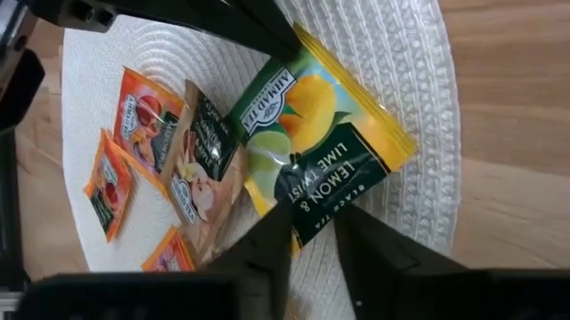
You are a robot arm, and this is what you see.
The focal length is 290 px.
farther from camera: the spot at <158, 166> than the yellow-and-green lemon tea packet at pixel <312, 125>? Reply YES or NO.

YES.

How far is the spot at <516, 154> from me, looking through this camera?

Approx. 8.0 centimeters.

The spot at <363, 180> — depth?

Approx. 10.3 centimeters.

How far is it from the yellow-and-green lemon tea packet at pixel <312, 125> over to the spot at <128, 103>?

Approx. 15.6 centimeters.

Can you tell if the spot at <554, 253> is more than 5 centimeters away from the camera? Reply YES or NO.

YES.

